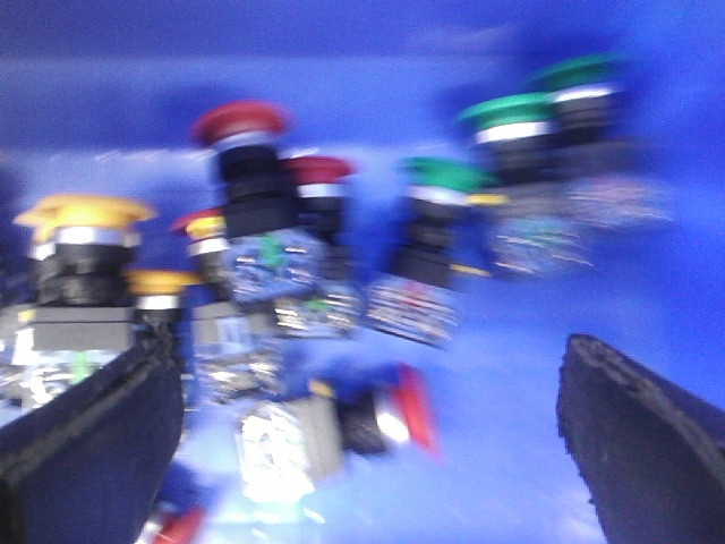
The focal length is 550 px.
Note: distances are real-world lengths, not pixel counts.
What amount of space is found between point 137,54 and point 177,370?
0.20 m

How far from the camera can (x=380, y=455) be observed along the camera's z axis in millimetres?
218

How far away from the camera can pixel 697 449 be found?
69 millimetres

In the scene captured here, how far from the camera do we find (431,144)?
253mm

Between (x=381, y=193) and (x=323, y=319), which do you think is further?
(x=381, y=193)

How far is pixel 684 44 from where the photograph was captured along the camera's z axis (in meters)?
0.23

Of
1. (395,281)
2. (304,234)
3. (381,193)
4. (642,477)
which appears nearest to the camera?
(642,477)

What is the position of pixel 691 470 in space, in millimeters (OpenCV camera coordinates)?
(41, 28, 69)

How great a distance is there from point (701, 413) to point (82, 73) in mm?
268

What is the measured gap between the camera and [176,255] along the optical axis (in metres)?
0.24

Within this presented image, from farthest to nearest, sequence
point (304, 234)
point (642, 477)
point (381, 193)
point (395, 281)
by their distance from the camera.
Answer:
point (381, 193)
point (395, 281)
point (304, 234)
point (642, 477)

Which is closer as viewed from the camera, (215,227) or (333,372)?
(215,227)

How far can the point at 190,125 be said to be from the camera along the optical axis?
0.834 ft

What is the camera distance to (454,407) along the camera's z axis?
24.2cm

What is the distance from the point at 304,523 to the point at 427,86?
0.20 metres

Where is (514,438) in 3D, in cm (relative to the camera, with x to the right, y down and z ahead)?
(6.5, 8.3, 24.1)

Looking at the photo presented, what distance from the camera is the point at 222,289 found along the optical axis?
0.22 m

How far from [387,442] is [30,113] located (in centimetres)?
21.2

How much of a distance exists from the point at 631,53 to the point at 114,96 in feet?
0.74

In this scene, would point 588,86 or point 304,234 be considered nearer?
point 304,234

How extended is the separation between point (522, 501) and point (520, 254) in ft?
0.35

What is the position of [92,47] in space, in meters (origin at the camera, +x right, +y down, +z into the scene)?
(-0.120, -0.088, 0.247)

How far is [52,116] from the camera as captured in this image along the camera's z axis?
252 mm
